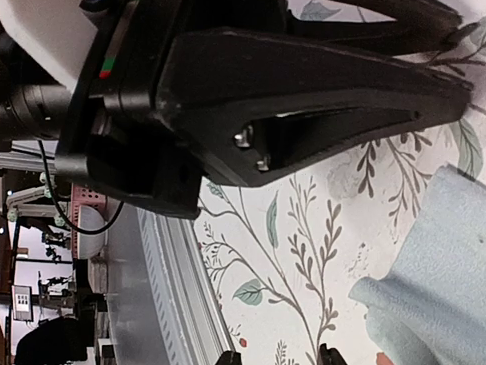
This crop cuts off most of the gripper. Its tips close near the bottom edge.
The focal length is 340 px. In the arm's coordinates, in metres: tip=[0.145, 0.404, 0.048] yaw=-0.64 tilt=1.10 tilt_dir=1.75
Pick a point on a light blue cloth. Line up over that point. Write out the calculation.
Light blue cloth: at (480, 311)
Going straight down, the gripper lands at: (368, 340)
Offset right in the image: about 0.044 m
Offset up in the image: about 0.013 m
Image right, in the arm's axes = (cos(yaw), sin(yaw)) = (cos(-0.64), sin(-0.64)) = (0.802, -0.597)
Image up, in the arm's axes = (-sin(yaw), cos(yaw)) = (0.597, 0.802)
Move = offset right * image right + offset up * image up = 0.044 * (0.802, -0.597) + 0.013 * (0.597, 0.802) = (0.043, -0.016) m
Target = tip + move = (0.145, 0.404) + (0.043, -0.016) = (0.188, 0.388) m
Distance to move = sqrt(0.043^2 + (-0.016)^2) = 0.046 m
Lined up to begin with (within 0.02 m)? 0.046 >= 0.02, so no
